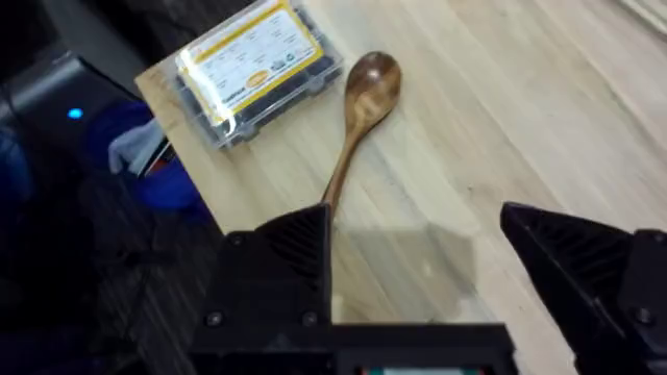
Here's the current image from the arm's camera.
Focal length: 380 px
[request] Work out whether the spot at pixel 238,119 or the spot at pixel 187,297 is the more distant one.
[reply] spot at pixel 187,297
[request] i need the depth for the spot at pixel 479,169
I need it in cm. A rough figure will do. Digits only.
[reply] 46
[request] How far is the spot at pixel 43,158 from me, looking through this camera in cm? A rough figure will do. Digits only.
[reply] 116
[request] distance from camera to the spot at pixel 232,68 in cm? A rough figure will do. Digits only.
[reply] 48
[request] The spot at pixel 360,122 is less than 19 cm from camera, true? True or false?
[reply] False.
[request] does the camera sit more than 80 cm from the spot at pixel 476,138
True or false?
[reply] False.
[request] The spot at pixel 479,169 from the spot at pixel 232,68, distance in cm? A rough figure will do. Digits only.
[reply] 33
